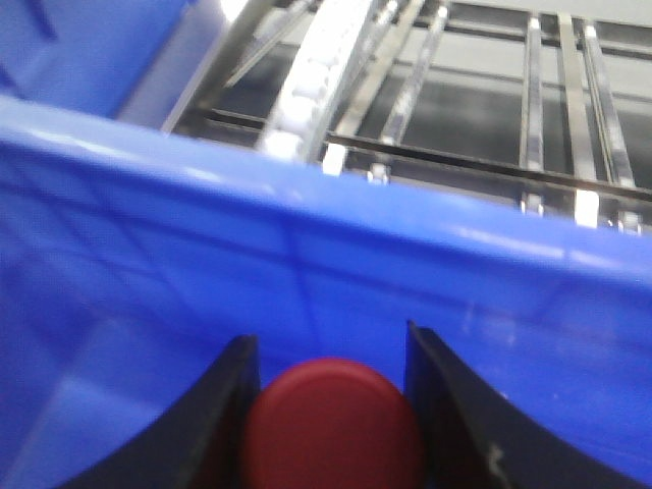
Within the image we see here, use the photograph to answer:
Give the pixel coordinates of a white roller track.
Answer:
(316, 61)

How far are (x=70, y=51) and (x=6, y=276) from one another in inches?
5.68

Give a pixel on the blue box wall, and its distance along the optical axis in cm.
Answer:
[306, 275], 15.8 cm

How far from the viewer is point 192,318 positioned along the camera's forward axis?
255 millimetres

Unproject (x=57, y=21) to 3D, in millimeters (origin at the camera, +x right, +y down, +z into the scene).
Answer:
(-150, -117, 277)

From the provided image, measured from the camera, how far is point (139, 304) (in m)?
0.261

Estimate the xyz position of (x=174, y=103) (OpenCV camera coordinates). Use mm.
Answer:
(-110, -93, 356)

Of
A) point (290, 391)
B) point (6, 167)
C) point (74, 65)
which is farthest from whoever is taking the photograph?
point (74, 65)

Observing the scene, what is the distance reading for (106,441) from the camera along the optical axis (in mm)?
244

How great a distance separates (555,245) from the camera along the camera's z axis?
4.61 inches

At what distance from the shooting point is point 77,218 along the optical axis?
179 mm

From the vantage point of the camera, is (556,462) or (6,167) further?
(6,167)

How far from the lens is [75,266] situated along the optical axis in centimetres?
23.9

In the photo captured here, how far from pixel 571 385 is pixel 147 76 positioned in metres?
0.332

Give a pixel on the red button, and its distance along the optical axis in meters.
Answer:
[331,428], 0.092 meters

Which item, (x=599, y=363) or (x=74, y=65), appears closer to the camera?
(x=599, y=363)

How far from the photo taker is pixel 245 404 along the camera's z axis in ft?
0.319

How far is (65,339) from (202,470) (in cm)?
22.6

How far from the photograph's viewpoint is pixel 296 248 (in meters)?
0.145

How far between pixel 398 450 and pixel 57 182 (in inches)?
5.15
